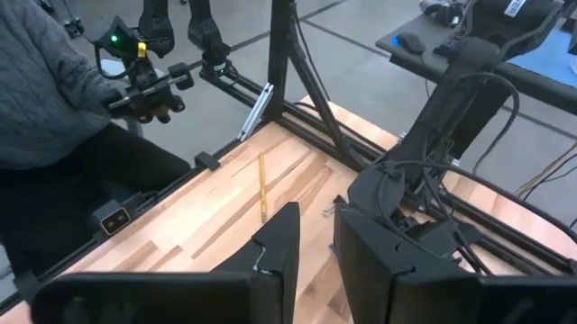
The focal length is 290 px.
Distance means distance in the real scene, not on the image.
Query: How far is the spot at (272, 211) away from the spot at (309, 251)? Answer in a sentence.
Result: I get 0.108 meters.
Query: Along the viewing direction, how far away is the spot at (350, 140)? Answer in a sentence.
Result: The camera is 0.725 meters from the spot at (350, 140).
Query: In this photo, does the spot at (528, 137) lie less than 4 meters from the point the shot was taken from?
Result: yes
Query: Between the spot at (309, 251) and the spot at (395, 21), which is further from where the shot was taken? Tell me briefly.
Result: The spot at (395, 21).
